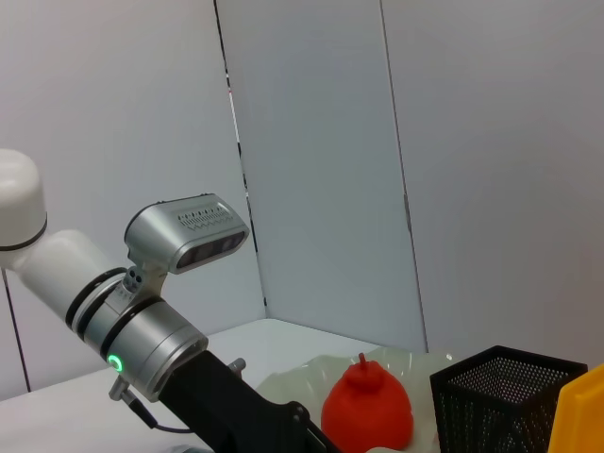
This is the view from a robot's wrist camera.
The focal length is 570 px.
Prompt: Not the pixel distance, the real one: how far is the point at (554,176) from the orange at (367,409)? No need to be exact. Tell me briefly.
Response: 277 mm

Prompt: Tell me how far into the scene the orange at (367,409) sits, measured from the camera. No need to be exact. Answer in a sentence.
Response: I'd estimate 509 mm.

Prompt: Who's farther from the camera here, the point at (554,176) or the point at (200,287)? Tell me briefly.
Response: The point at (200,287).

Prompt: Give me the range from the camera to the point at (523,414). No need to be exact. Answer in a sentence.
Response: It's 335 mm away.

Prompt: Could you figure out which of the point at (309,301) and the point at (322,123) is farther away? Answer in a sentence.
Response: The point at (309,301) is further.

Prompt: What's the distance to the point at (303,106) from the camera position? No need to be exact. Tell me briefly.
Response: Roughly 833 mm.

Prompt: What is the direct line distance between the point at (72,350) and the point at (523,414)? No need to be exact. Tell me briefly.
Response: 732 mm

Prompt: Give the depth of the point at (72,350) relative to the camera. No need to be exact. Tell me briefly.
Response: 879 mm, roughly.

